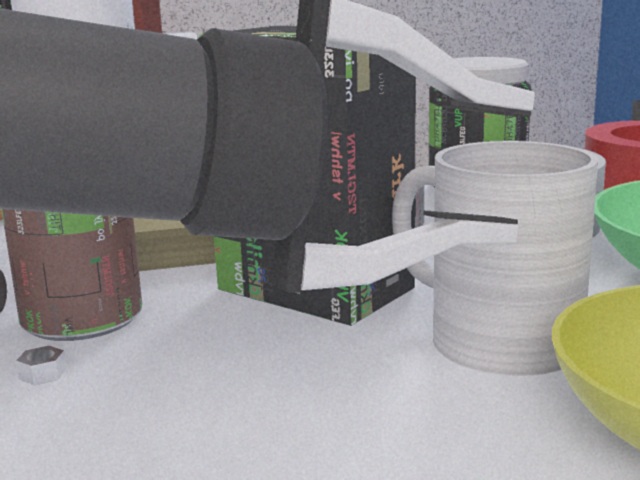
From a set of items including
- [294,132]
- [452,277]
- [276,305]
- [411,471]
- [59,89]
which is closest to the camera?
[59,89]

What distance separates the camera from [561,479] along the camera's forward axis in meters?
0.305

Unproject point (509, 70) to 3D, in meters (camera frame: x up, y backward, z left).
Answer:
(0.131, -0.640, -0.146)

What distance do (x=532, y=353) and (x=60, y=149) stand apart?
0.769 feet

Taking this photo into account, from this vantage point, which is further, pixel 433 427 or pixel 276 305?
pixel 276 305

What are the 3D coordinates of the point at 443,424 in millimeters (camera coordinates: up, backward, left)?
(-76, -344, -51)

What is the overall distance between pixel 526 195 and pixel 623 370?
0.287 ft

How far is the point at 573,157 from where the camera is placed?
1.314ft

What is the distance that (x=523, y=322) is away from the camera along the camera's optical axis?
14.70 inches

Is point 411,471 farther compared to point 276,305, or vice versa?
point 276,305

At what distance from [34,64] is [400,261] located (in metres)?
0.145

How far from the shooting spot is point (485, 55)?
3.664 meters

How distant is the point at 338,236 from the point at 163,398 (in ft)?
0.398

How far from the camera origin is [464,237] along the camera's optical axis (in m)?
0.319

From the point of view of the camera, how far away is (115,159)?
24.4 cm

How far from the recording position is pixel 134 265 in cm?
44.7

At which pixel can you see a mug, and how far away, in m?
(509, 281), 0.368 m

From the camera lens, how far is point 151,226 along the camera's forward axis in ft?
1.751
